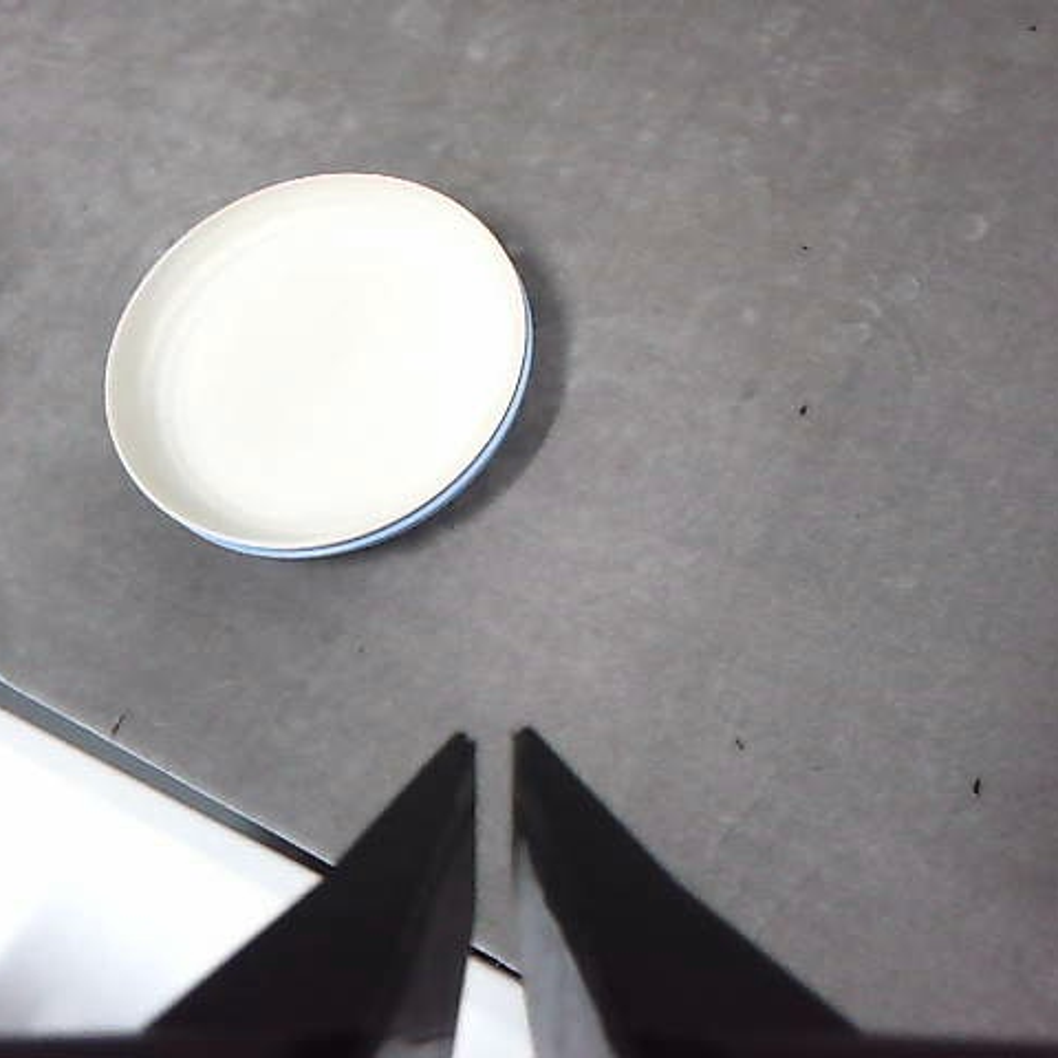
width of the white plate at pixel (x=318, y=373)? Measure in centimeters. 20.1 centimeters
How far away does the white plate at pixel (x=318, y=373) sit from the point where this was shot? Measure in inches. 19.2 inches
